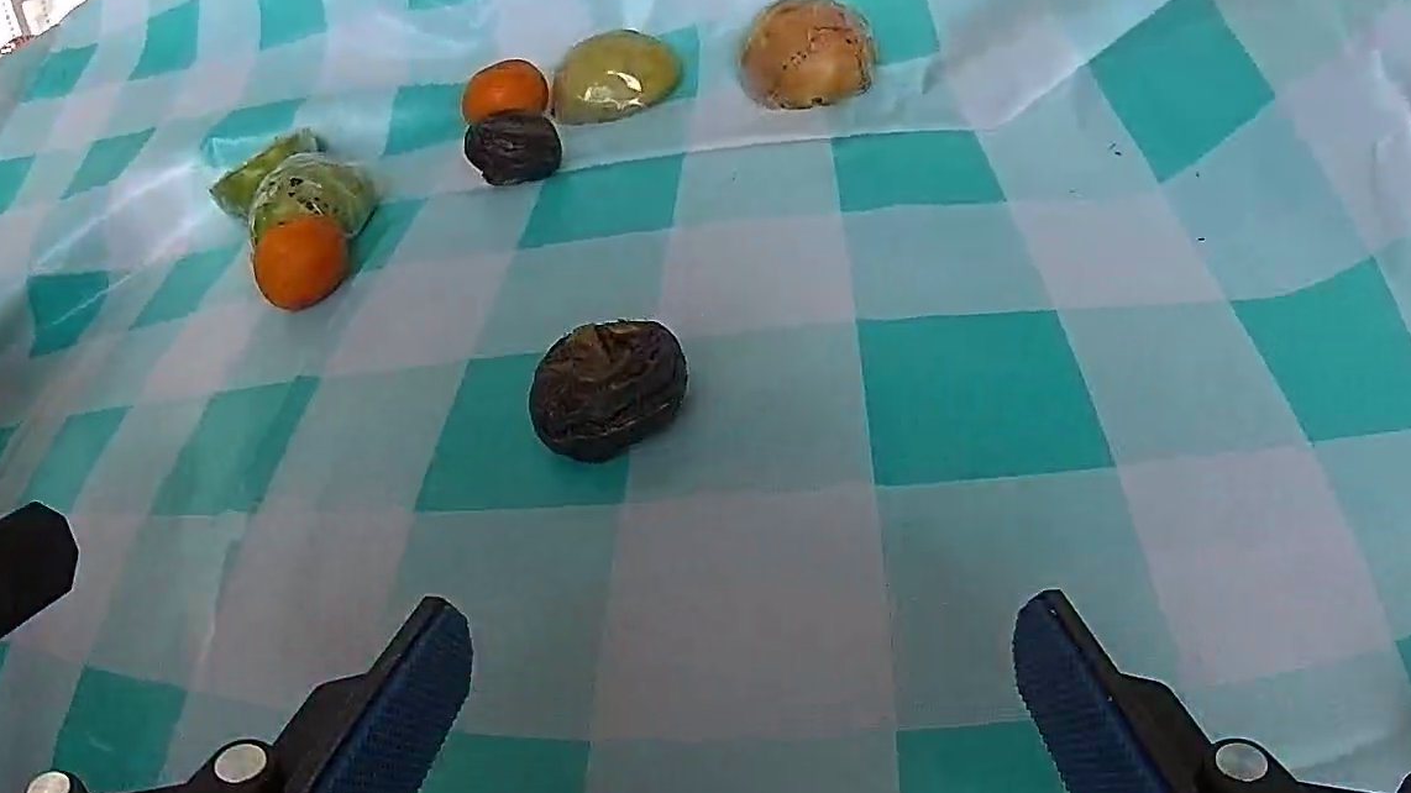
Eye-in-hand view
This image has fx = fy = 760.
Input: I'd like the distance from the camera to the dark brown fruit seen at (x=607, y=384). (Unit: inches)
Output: Roughly 6.8in.
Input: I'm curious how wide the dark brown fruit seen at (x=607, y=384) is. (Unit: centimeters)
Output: Roughly 4.0cm.
